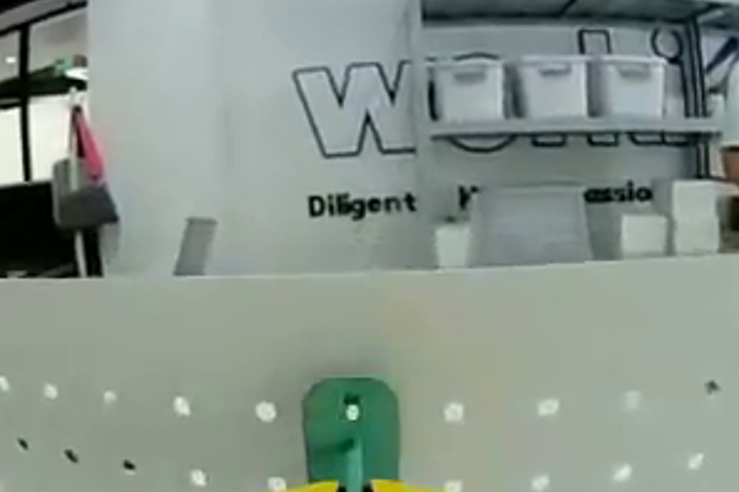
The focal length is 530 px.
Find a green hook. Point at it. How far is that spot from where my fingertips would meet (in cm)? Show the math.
Where the fingertips would meet: at (398, 454), depth ≈ 12.8 cm
Green hook: at (349, 431), depth ≈ 12.8 cm
Forward = object depth − fingertip depth = 12.8 − 12.8 = 0.0 cm
Right of the fingertips ≈ -1.2 cm
Down from the fingertips ≈ -0.6 cm
Straight-line distance = √(forward² + right² + down²) = √(0.0² + (-1.2)² + (-0.6)²) = 1.3 cm
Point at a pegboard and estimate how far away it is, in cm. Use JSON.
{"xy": [595, 448], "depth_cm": 13.1}
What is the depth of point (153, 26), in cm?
231.8
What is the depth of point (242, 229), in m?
2.657
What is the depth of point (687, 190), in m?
1.963
